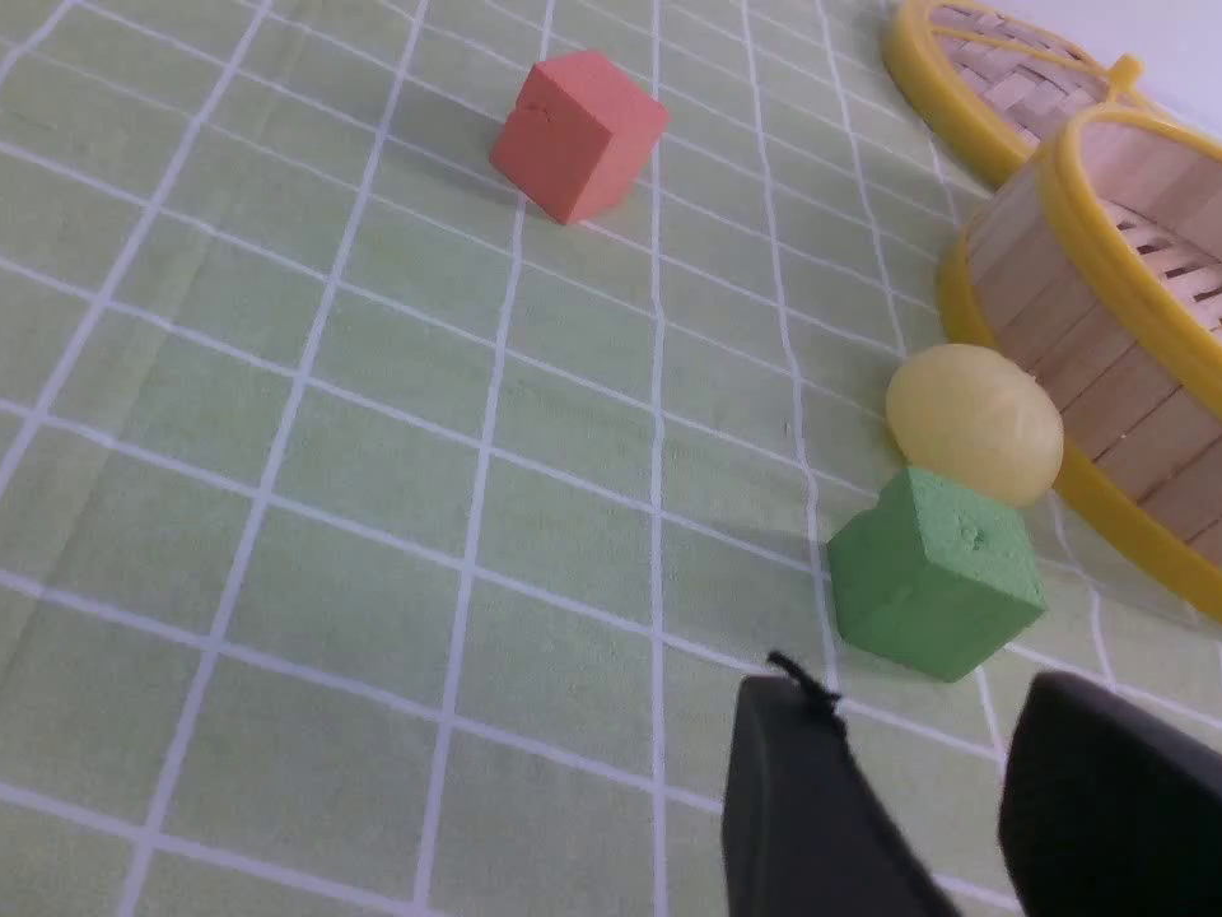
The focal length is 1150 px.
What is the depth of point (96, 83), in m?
0.306
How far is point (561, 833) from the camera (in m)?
0.216
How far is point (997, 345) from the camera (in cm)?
39.4
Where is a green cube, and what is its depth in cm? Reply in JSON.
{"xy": [934, 572], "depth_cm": 26.7}
